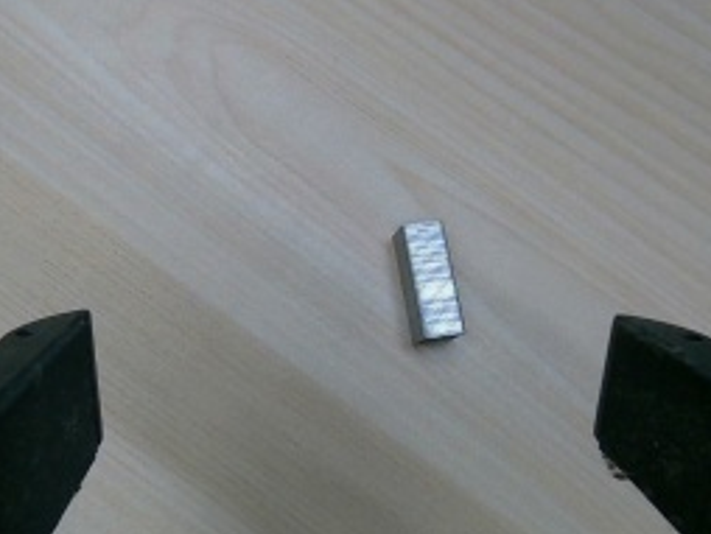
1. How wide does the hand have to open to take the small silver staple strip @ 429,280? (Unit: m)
Looks like 0.014m.
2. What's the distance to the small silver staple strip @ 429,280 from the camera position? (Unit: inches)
Roughly 6.9in from the viewpoint.
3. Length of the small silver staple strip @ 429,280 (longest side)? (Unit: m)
I'd guess 0.035m.
